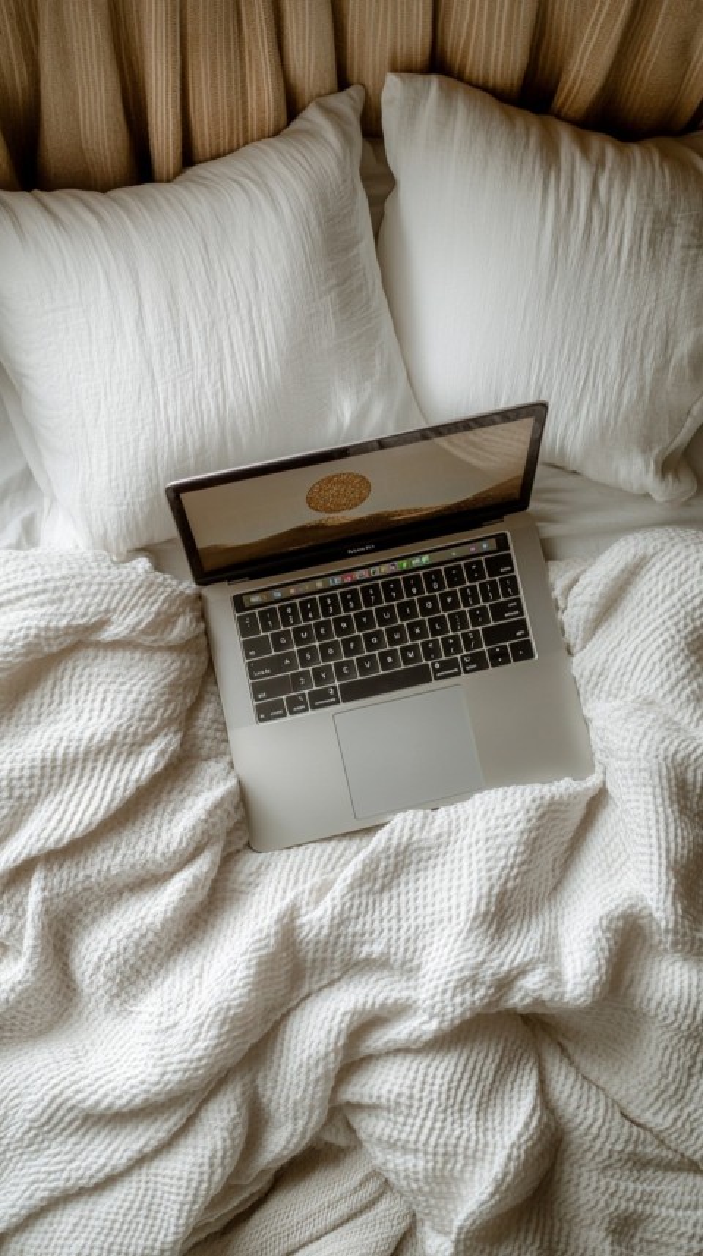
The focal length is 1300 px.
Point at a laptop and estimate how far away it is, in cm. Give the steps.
Location: (382, 626)
Opposite edges: (382, 437), (382, 819)
Size in pixels = 819 - 437 = 382 px
True size ≈ 36.4 cm
Depth = focal length * true size / size in pixels = 1300 * 36.4 / 382 = 123.9 cm
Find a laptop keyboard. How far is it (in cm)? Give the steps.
Location: (382, 628)
Opposite edges: (248, 663), (520, 595)
Size in pixels = sqrt((520 - 248)^2 + (663 - 595)^2) = 280 px
True size ≈ 26.9 cm
Depth = focal length * true size / size in pixels = 1300 * 26.9 / 280 = 124.9 cm
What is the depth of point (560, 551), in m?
1.303
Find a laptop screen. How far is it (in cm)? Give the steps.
Location: (358, 497)
Opposite edges: (182, 538), (536, 453)
Size in pixels = sqrt((536 - 182)^2 + (538 - 453)^2) = 364 px
True size ≈ 32.5 cm
Depth = focal length * true size / size in pixels = 1300 * 32.5 / 364 = 116.1 cm
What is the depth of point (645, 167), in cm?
121.5
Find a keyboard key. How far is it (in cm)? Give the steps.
Location: (385, 683)
Opposite edges: (340, 693), (429, 671)
Size in pixels = sqrt((429 - 340)^2 + (693 - 671)^2) = 92 px
True size ≈ 8.8 cm
Depth = focal length * true size / size in pixels = 1300 * 8.8 / 92 = 124.3 cm
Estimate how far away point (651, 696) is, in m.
1.207
